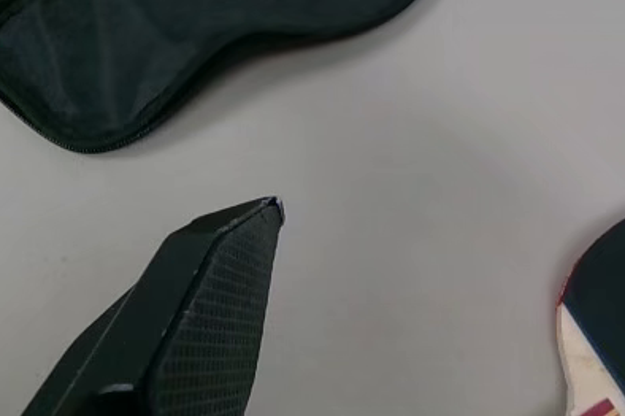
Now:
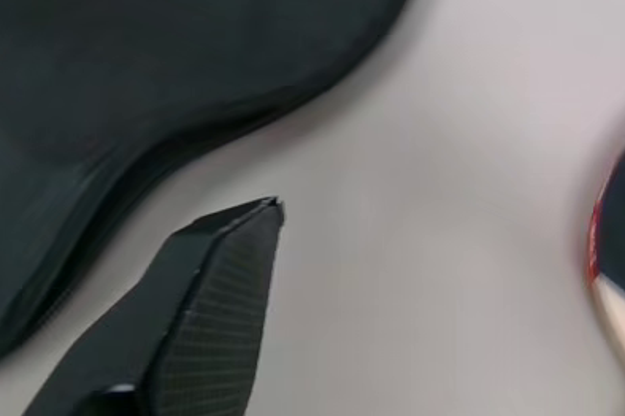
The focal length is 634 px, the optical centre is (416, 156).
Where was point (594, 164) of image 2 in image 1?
[587, 230]
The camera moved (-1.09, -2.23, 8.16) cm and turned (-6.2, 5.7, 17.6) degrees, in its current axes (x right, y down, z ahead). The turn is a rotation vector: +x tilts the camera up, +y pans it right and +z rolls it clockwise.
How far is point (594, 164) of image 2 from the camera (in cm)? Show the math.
Same point in image 1: (587, 230)
Lens distortion: small
Corrected for the turn = (587, 230) rotated by (6.2, -5.7, -17.6) degrees = (525, 117)
Shift in x = 525 - 594 = -69 px
Pixels from centre = 525 - 416 = 109 px
Depth = (focal length · move right - pixels from centre · move ahead) / shift = (634 · (-1.09) - 109 · 8.16) / (-69) = (-691.06 - 889.44) / (-69) = -1580.5 / (-69) = 22.9 cm
